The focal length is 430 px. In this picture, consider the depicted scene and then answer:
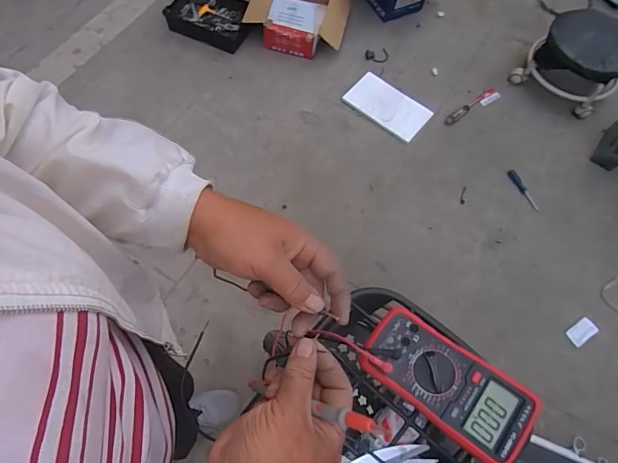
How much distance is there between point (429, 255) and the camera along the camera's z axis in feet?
4.603

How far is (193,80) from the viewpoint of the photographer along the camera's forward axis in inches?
67.15

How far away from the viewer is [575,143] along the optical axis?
167.4 cm

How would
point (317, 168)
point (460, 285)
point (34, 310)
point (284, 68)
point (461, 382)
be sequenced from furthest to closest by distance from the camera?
point (284, 68)
point (317, 168)
point (460, 285)
point (461, 382)
point (34, 310)

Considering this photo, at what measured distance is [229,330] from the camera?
1.288m

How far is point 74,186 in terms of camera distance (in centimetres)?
30.6

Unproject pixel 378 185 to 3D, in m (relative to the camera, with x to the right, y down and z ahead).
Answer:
(0.238, -0.164, 1.511)

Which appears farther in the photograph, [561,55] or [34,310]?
[561,55]

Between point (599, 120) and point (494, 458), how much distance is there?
66.57 inches

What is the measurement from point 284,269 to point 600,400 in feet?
4.527

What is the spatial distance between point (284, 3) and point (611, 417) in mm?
1724

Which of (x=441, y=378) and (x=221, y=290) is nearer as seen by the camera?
(x=441, y=378)

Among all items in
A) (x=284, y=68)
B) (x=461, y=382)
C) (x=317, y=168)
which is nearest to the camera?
(x=461, y=382)

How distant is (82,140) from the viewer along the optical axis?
308 millimetres

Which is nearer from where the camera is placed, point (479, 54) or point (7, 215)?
point (7, 215)

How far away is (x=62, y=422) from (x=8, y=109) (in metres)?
0.228

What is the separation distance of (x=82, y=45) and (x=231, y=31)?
2.052 feet

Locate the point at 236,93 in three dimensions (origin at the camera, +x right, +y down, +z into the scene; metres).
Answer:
(-0.283, -0.536, 1.628)

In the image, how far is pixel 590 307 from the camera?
1411mm

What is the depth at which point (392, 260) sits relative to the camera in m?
1.374

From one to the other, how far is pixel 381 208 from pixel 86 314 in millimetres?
1300

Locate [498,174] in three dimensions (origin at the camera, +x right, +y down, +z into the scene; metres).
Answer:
(0.685, -0.209, 1.601)

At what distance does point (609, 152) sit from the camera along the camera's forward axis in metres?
1.592
